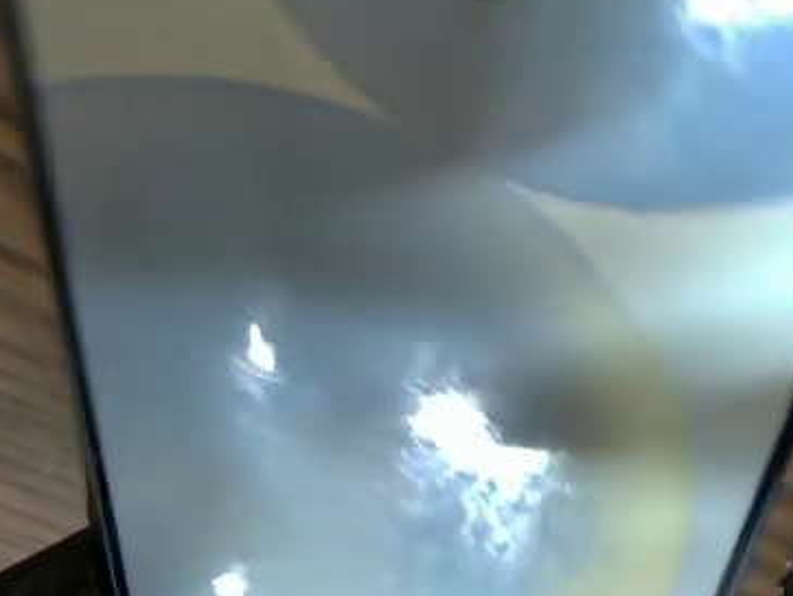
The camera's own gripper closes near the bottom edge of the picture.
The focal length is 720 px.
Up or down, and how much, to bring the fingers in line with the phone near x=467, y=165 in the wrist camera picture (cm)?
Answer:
5.5 up
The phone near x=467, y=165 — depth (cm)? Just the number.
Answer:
6.9
